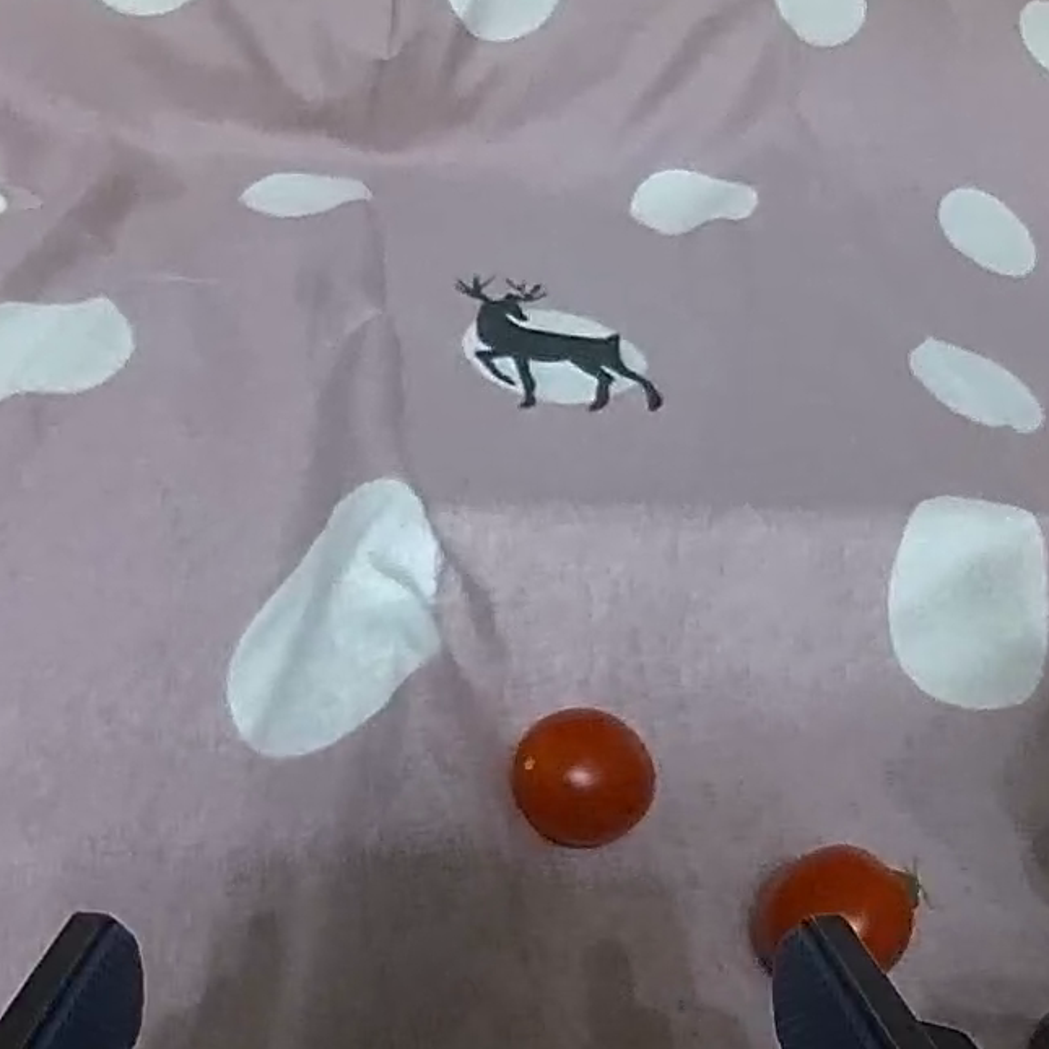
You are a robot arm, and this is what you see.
Query: Edge to edge, how wide is the fruit at (579,768), in cm?
Result: 2.9 cm.
Query: what is distance of the pink polka-dot blanket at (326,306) to the camera
Answer in cm.
Result: 35.4 cm.
